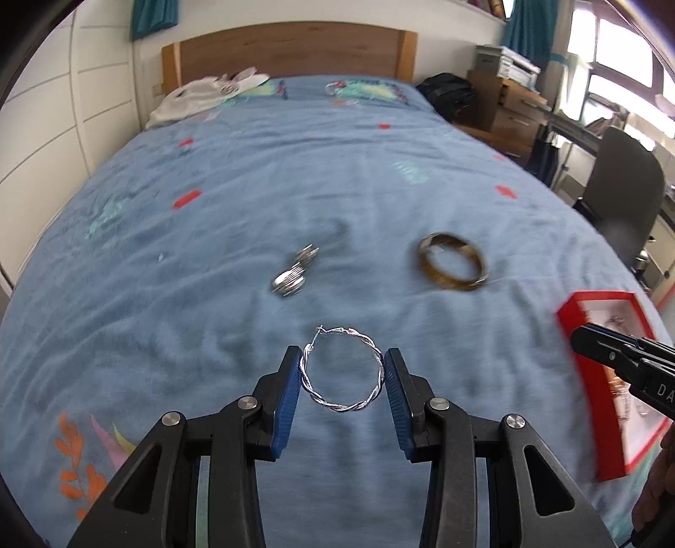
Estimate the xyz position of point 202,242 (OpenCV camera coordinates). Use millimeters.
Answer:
(-149, -48, 244)

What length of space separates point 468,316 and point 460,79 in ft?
5.80

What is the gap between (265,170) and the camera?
1.195ft

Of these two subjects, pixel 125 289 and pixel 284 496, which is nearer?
pixel 284 496

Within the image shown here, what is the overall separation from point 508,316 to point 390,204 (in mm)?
194

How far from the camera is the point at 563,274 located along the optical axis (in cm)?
25.8

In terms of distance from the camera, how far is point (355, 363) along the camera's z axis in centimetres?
17.6

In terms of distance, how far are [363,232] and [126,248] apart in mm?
290

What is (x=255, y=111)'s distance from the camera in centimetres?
72.4

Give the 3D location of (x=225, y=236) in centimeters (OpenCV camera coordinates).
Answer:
(-12.4, -5.4, 25.2)

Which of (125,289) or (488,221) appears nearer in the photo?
(125,289)

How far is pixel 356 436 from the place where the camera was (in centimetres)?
14.4

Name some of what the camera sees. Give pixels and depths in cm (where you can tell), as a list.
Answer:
- twisted silver hoop earring (344, 405)
- red box (591, 375)
- black bag (447, 95): 114.3 cm
- wooden headboard (291, 51)
- silver bracelet (295, 274)
- brown bangle (454, 262)

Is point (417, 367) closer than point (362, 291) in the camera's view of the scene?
Yes

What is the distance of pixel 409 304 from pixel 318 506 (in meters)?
0.17

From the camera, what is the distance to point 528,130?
121.5 centimetres

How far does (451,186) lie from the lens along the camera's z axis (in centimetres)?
38.0

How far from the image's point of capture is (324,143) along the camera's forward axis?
463 millimetres
